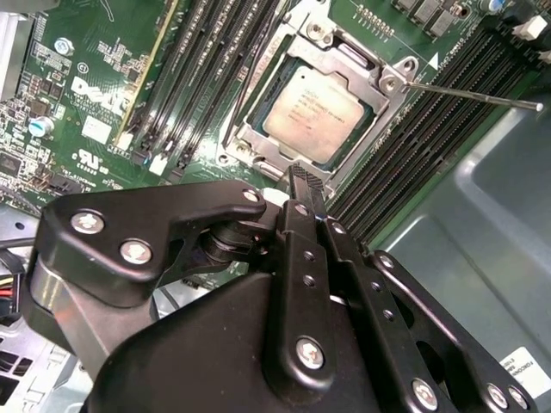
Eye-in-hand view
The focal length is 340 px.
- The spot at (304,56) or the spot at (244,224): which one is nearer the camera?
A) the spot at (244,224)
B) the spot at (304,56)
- A
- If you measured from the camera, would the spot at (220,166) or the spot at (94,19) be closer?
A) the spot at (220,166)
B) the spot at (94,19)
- B
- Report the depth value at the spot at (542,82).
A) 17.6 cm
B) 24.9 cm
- A
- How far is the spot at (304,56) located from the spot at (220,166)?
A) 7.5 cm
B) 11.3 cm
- A
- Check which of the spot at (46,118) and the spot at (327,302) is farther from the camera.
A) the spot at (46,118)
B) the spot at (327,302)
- A
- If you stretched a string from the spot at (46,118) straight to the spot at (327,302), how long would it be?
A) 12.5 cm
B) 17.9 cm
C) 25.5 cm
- B
